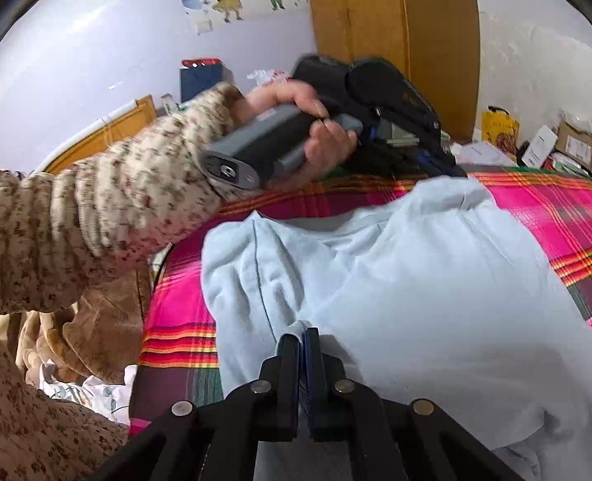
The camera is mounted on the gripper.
Between the spot at (379, 172) and the spot at (457, 327), the lens is nearest to the spot at (457, 327).
Comparing the spot at (464, 191) with the pale blue garment at (407, 294), the object at greater depth is the spot at (464, 191).
Out of the spot at (158, 355) and the spot at (511, 207), closest to the camera is the spot at (158, 355).
Seen from the camera, the spot at (384, 155) lies at a depth of 0.235 m.
From the viewpoint of this photo, the spot at (321, 309) is 0.133 m away.
A string stretched from the pale blue garment at (407, 294) to the spot at (158, 355) would measure 0.158 m.
The distance from the spot at (384, 155) to the spot at (464, 191) is 0.092 m.
The 3D distance between the spot at (457, 327) and the spot at (511, 207) comes to 0.187 m.
